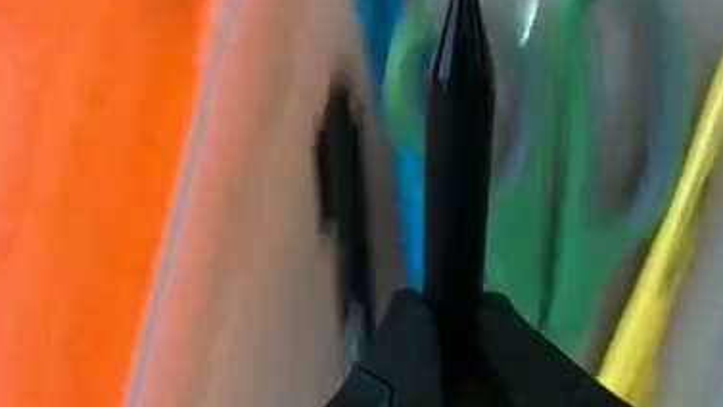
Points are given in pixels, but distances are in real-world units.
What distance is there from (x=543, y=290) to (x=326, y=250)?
2.46 inches

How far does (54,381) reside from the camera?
197 millimetres

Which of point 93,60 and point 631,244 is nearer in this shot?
point 631,244

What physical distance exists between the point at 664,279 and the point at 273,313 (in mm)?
110

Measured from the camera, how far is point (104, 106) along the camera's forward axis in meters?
0.19

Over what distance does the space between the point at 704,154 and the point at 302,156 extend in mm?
109

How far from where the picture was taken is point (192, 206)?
0.19 metres

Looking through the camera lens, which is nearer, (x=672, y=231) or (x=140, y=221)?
(x=672, y=231)

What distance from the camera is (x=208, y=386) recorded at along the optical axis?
18.9 centimetres

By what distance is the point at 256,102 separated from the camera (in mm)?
182

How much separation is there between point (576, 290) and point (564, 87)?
54mm

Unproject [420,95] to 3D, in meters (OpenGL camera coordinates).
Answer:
(0.017, 0.030, -0.173)

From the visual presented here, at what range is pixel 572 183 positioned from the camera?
0.16 metres

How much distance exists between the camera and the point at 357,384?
0.236ft

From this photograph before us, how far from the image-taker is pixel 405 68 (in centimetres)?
17.4

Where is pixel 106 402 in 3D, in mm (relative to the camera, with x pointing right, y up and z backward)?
(-78, -61, -194)
